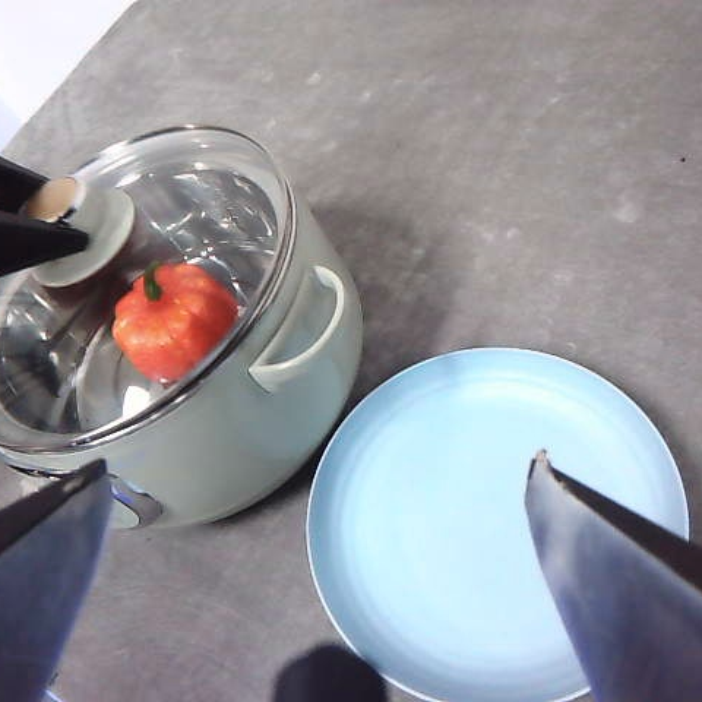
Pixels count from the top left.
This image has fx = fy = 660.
Is the orange-red pumpkin to your left, gripper-wise? Yes or no? yes
Which way should you move, and how far in each direction, so you point directly at the plate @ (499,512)? Answer in centimeters. right 10.0 cm and down 14.6 cm
What is the two-direction offset between the gripper axis and the lid? Answer in centimeters. left 7.6 cm and up 0.9 cm
How much space is there between your fingertips and the steamer? Answer in centimeters. 23.4 cm
How far in front of the end effector tip, along its axis, is the plate? Answer in centimeters. 19.5 cm
